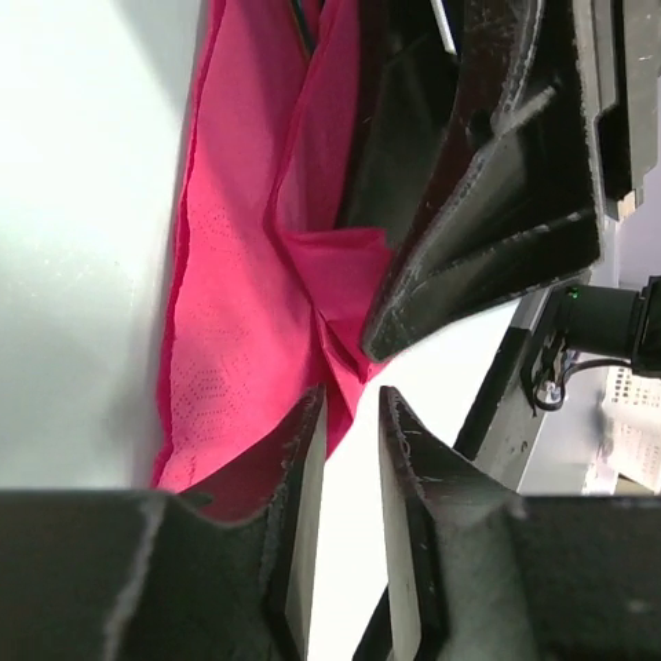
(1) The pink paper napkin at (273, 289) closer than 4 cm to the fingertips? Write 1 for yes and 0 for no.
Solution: 0
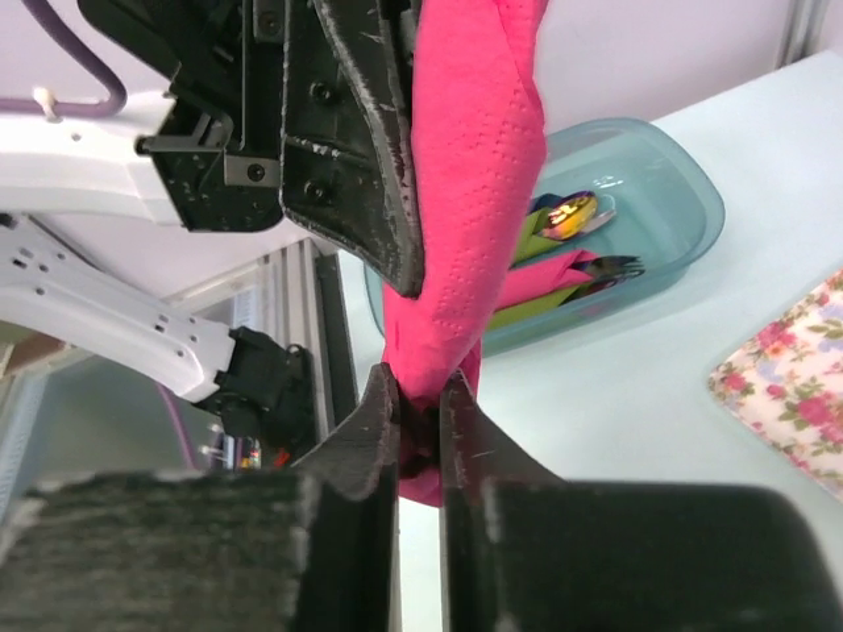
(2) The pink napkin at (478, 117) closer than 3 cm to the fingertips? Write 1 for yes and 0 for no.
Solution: 0
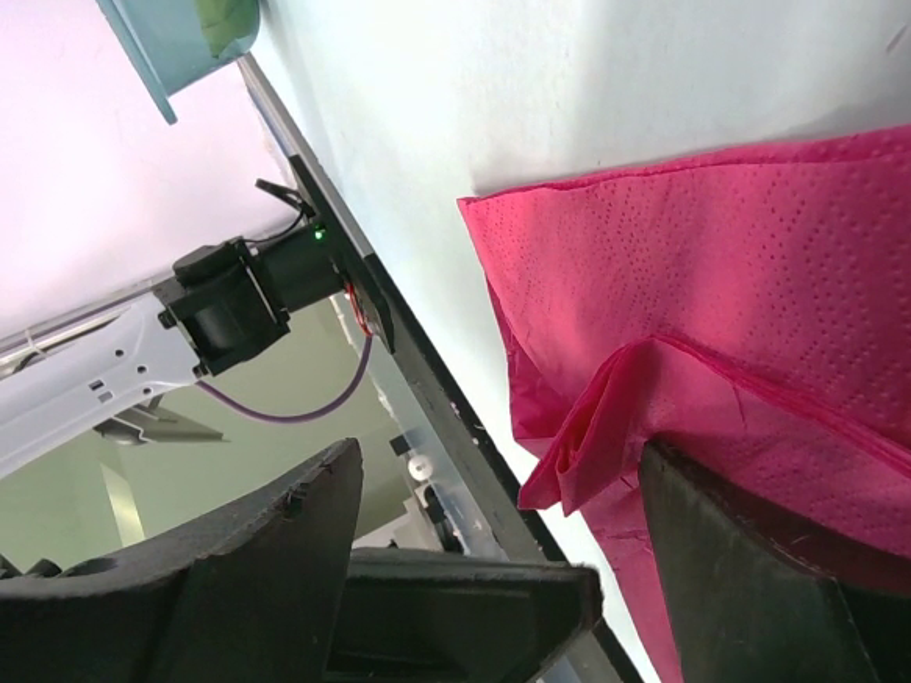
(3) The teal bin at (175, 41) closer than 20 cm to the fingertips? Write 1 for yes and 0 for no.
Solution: 0
